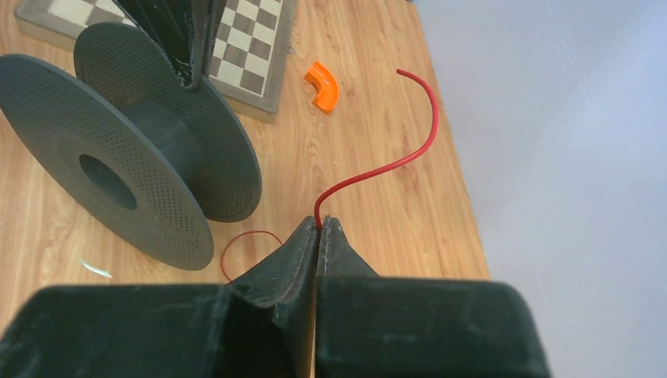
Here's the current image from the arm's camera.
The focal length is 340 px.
(1) Which lies at the greater depth: pixel (x=328, y=201) or pixel (x=446, y=27)? Answer in a sentence.
Solution: Pixel (x=446, y=27) is more distant.
(2) what depth is pixel (x=75, y=136) at
Tell me briefly.
Solution: Close to 22.1 centimeters.
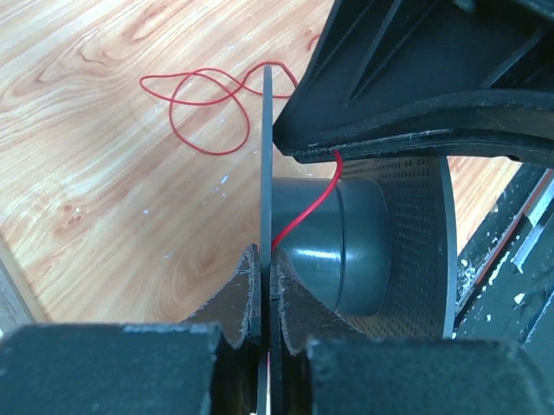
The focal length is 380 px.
(3) Which lies at the greater depth: pixel (x=95, y=141) or pixel (x=361, y=240)? Answer in a sentence.
Solution: Pixel (x=95, y=141) is more distant.
(4) what depth is pixel (x=277, y=200) at
Tell me briefly.
Solution: Close to 17.8 centimeters.
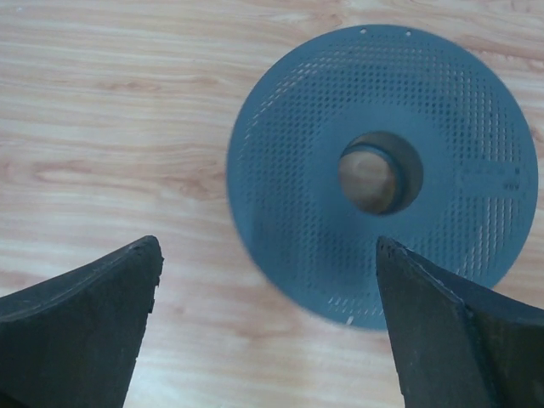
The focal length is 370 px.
(5) Which lies at the greater depth: pixel (x=485, y=365) or pixel (x=412, y=232)? Answer in a sentence.
Solution: Pixel (x=412, y=232) is more distant.
(6) what depth is pixel (x=133, y=294) at
Tell me briefly.
Solution: Close to 12.3 centimeters.
